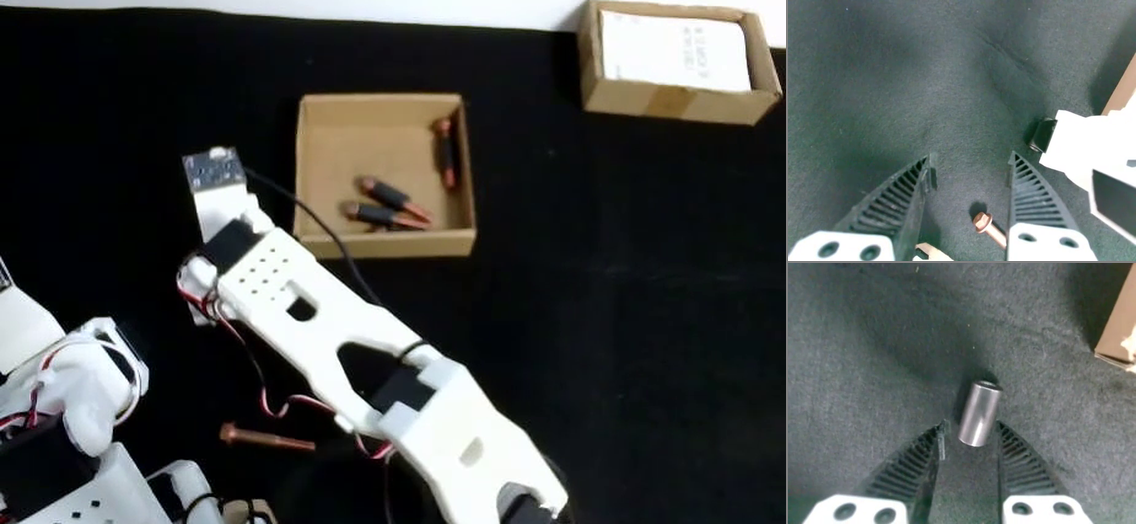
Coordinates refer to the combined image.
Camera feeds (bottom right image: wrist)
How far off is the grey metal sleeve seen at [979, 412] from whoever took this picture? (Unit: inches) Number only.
5

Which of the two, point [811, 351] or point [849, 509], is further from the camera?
point [811, 351]

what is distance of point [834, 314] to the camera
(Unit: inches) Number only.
6

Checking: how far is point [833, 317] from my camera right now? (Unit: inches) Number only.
6

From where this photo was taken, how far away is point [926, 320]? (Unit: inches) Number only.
5

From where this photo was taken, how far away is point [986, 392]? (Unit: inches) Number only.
5

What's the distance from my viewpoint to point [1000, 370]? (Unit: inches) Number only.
6

